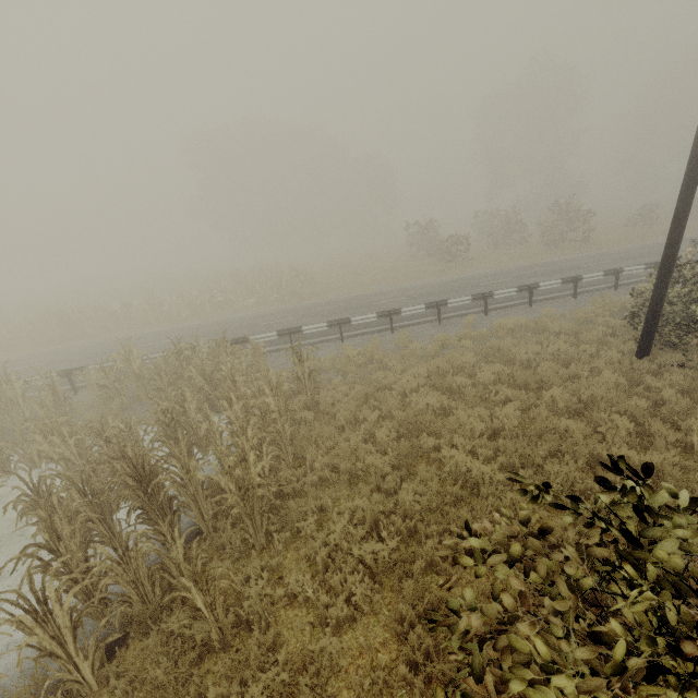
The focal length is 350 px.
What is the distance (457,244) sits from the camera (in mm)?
25281

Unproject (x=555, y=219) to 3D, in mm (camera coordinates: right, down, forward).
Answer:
(14999, -9379, 25328)

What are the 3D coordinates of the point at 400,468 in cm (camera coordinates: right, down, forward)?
(101, 232, 678)

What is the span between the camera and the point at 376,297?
19250mm

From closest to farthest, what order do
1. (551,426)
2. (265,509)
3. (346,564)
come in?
(346,564), (265,509), (551,426)

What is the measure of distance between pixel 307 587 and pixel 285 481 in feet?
8.30

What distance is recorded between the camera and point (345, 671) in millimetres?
4055

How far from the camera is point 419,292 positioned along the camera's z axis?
61.5ft

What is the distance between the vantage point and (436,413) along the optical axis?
8.33 meters

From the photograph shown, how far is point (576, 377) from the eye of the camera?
9.16 metres

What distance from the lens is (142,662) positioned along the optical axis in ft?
13.5

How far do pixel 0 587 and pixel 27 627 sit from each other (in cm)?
383

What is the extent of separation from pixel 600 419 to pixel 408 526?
4.76 meters

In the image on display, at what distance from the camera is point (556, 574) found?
92.7 inches

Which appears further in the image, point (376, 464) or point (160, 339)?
point (160, 339)

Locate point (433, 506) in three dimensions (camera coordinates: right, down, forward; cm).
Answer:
(134, 249, 552)

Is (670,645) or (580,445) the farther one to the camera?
(580,445)

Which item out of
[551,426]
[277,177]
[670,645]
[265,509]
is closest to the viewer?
[670,645]

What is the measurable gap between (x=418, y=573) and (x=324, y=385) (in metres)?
6.08

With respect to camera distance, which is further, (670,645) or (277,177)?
(277,177)

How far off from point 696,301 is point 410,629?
10786 mm

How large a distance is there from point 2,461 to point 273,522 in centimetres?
800
